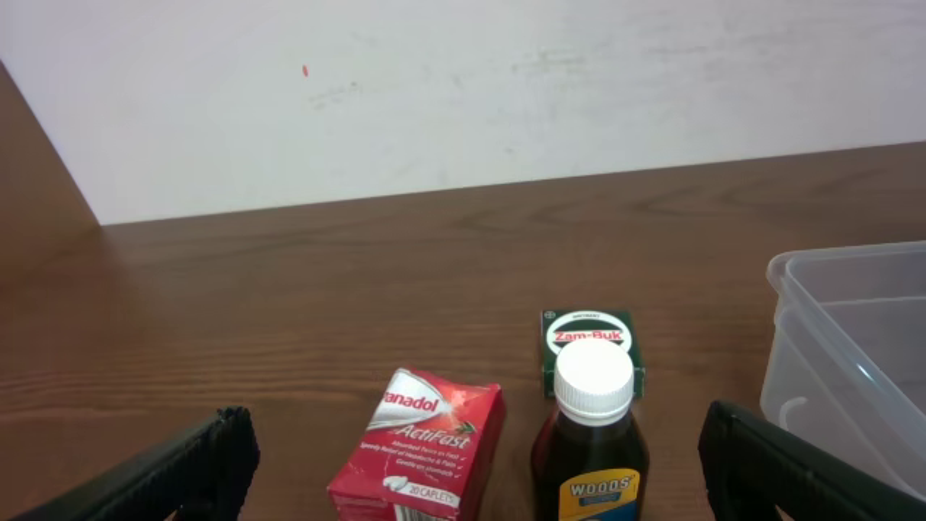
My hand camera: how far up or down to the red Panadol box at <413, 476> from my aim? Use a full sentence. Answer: Looking through the wrist camera, the vertical separation between the gripper's forward line and the red Panadol box at <413, 476> is 5 inches down.
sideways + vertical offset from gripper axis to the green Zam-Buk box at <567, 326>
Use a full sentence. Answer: It's 3 inches right and 4 inches down in the gripper's frame.
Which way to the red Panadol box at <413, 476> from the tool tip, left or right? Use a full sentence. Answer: Relative to the gripper, the red Panadol box at <413, 476> is on the left.
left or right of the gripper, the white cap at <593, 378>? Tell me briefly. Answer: The white cap at <593, 378> lies to the gripper's right.
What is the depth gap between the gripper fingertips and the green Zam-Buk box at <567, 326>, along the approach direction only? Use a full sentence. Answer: Only counting the approach direction, the green Zam-Buk box at <567, 326> is forward of the fingertip plane by 8 inches.
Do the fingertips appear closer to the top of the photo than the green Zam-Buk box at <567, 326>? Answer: No.
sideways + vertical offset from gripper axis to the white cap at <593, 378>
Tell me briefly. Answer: Shift 2 inches right and 2 inches down.
